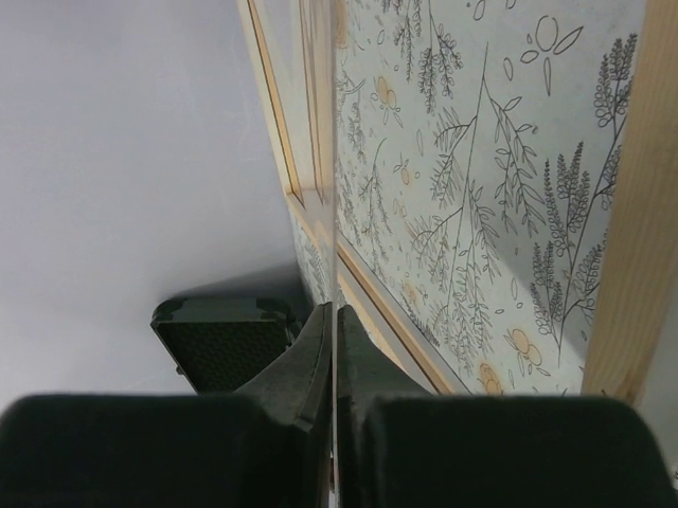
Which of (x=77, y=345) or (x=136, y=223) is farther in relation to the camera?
(x=77, y=345)

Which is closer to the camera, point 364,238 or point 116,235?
point 364,238

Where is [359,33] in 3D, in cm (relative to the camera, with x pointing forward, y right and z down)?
(22.4, 1.0, -10.8)

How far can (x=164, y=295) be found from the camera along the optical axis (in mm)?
703

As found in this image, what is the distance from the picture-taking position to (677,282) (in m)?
0.09

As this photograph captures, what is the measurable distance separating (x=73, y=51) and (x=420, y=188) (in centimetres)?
39.3

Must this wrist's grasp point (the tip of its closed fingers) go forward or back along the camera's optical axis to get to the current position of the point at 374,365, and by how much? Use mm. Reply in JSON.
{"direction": "back", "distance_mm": 58}

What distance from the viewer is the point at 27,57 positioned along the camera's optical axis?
41.8 centimetres

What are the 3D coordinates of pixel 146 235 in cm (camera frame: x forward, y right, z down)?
(61.0, -25.7, -2.5)

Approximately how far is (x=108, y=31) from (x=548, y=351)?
46.4cm

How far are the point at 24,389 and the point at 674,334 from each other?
2.920ft

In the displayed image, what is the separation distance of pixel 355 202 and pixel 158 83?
0.948 ft

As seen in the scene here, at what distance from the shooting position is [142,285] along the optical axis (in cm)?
67.0

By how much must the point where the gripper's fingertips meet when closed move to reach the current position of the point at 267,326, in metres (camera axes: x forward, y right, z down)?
(0.541, -0.107, 0.089)

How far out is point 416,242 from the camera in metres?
0.24

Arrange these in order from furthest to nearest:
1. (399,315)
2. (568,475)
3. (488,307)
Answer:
(399,315)
(488,307)
(568,475)

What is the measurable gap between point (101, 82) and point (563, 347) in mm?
482

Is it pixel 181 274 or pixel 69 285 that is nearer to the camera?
pixel 69 285

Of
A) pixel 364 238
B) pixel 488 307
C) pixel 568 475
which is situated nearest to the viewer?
pixel 568 475

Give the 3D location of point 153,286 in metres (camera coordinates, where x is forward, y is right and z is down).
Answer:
(0.679, -0.277, 0.048)

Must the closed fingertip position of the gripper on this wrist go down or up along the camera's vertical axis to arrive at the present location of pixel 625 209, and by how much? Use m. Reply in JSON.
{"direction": "up", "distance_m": 0.029}

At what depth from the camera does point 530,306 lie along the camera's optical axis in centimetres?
15.8

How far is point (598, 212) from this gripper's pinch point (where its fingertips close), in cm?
8.1

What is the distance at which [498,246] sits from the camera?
0.541 feet

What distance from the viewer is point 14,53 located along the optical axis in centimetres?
41.2

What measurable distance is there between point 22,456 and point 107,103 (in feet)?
1.71

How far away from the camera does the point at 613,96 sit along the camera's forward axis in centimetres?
10.1
